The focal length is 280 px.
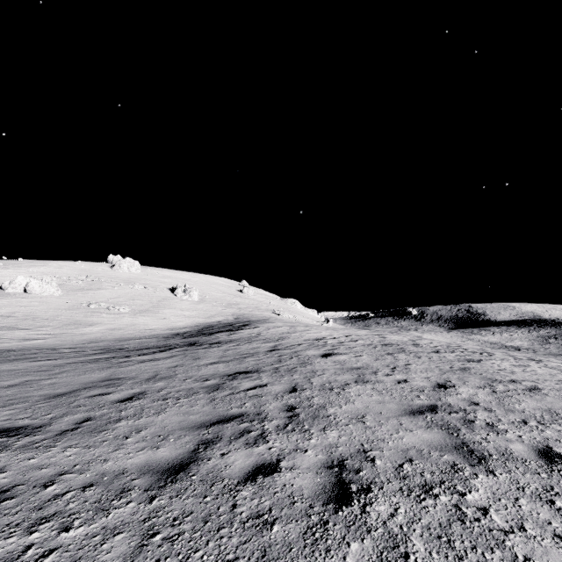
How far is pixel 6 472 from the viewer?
3768 millimetres

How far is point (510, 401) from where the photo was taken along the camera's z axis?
6.49m

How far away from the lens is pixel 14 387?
27.7 feet

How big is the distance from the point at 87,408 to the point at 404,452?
21.4 feet

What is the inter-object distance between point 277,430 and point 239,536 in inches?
91.7

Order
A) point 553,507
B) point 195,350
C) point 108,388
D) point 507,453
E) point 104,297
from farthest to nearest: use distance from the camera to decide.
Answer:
point 104,297
point 195,350
point 108,388
point 507,453
point 553,507

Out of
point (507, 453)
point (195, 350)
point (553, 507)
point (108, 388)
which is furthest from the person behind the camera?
point (195, 350)

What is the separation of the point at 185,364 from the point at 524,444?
10.4 m

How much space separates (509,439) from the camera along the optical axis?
14.8 feet

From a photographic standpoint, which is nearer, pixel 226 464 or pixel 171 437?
pixel 226 464

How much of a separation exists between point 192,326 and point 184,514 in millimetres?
37607

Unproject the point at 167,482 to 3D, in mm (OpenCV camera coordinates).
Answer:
(-1404, 2488, 3469)

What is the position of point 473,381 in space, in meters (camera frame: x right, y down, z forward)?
(5.72, 2.98, 8.34)

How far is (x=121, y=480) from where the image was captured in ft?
11.6

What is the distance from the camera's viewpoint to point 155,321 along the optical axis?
39.7 m

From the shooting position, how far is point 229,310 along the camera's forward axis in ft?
185

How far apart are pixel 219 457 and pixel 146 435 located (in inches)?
64.8

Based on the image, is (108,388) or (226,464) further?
(108,388)

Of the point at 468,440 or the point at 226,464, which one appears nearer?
the point at 226,464

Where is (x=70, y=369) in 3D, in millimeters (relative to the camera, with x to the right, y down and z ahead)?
(-8426, 3536, 11258)

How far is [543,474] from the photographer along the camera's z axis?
354cm

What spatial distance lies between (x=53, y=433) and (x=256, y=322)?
32.3m

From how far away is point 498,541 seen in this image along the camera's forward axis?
249cm
